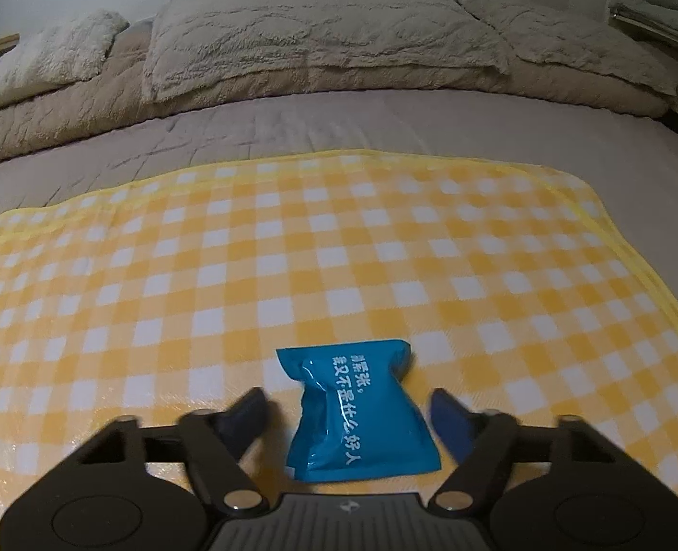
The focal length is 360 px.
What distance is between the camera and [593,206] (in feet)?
0.967

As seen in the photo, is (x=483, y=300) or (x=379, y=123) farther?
(x=379, y=123)

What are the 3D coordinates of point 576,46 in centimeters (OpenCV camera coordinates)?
(57.3, -59.4, 60.5)

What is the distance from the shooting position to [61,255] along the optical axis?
24.1 centimetres

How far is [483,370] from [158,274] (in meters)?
0.209

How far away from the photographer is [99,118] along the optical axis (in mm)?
474

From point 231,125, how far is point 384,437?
439 millimetres

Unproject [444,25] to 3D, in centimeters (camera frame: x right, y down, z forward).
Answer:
(20.1, -50.6, 56.2)

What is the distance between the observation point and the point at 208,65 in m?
0.501

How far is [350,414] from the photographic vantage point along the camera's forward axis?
131 millimetres

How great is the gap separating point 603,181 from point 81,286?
0.559 m

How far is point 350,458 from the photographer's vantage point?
123mm

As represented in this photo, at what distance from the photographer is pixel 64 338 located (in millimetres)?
182

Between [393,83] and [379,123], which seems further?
[393,83]

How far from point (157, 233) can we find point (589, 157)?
1.789ft

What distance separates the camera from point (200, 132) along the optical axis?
0.429 metres

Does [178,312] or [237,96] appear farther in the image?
[237,96]
